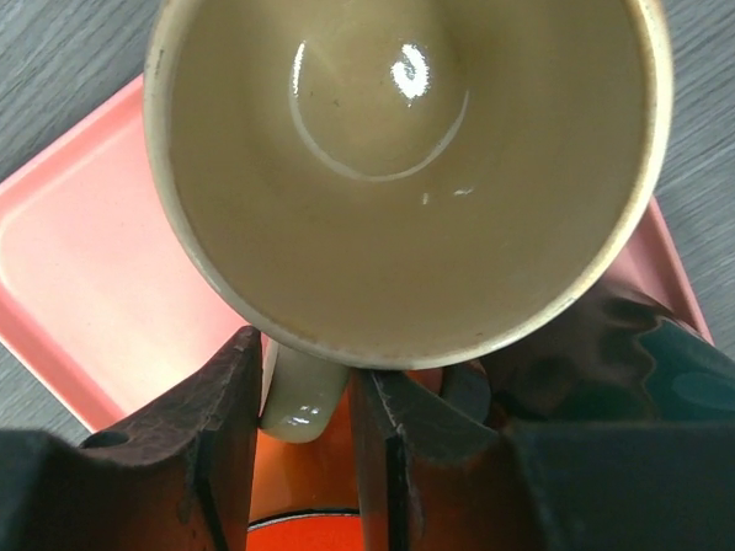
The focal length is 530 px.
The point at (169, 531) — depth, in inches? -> ~2.2in
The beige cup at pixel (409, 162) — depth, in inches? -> ~5.6in
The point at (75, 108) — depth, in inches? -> ~6.6in
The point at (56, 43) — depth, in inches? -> ~6.2in
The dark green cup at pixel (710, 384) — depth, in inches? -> ~5.1in
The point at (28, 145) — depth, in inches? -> ~6.7in
